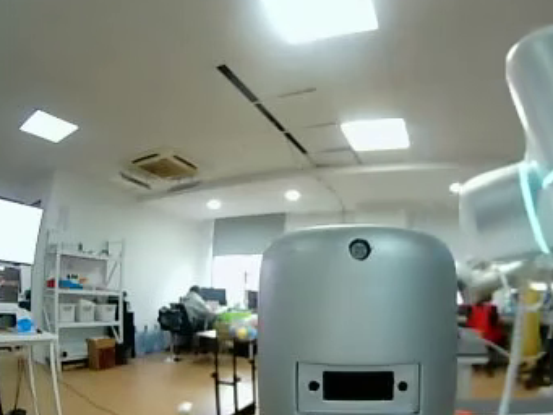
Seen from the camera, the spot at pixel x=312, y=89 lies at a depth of 9 feet.
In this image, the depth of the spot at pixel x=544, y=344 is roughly 8 feet.
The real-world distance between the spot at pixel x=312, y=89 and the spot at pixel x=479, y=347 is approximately 7 feet.
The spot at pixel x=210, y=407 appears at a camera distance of 9 feet.
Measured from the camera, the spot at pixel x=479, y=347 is 4 feet away.
